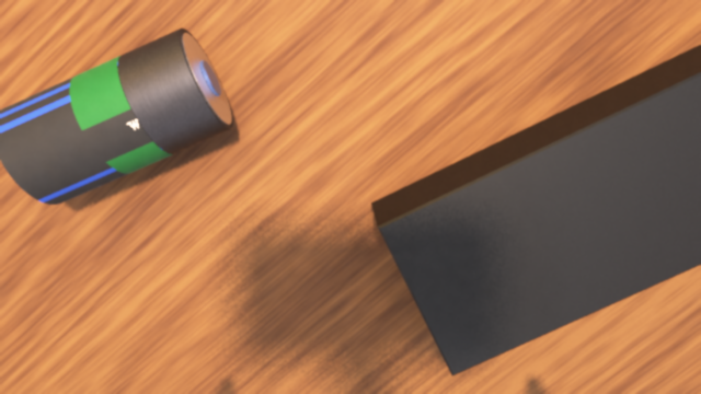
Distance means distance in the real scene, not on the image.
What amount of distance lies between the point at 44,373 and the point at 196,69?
0.135 m

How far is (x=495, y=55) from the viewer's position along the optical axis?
18.4cm

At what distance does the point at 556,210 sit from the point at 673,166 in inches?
1.41

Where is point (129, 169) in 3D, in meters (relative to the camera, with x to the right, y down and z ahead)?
(-0.067, -0.009, 0.167)

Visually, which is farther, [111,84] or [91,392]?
[91,392]

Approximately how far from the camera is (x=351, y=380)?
21.0 centimetres

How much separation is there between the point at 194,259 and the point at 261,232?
0.026 meters

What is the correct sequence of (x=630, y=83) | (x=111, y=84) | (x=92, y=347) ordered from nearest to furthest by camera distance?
(x=111, y=84) → (x=630, y=83) → (x=92, y=347)

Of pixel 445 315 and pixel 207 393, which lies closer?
pixel 445 315

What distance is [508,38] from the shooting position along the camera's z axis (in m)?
0.183

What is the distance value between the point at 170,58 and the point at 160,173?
5.1cm

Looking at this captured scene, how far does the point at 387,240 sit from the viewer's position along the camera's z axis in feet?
0.539

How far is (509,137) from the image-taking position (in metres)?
0.188

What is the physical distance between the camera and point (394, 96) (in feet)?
0.611

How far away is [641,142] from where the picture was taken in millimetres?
159

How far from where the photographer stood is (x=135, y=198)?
19.2 cm

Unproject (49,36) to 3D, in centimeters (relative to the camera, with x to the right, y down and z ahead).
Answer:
(-9.9, -5.3, 18.0)
